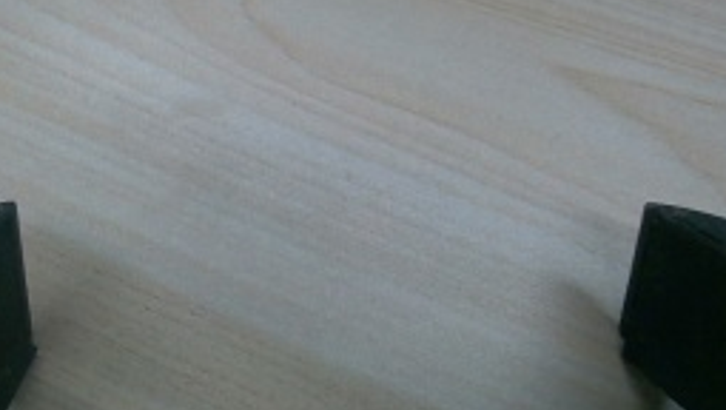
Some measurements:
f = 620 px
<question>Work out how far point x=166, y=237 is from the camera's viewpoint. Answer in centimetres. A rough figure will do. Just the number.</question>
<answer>10</answer>
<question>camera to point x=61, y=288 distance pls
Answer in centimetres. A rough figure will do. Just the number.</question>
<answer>9</answer>
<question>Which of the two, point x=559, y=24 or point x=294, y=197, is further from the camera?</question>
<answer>point x=559, y=24</answer>
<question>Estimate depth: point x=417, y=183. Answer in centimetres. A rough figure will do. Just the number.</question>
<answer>11</answer>
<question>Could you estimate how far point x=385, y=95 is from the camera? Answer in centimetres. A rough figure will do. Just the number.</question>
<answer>12</answer>
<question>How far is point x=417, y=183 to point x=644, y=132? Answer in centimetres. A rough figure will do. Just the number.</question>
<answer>4</answer>
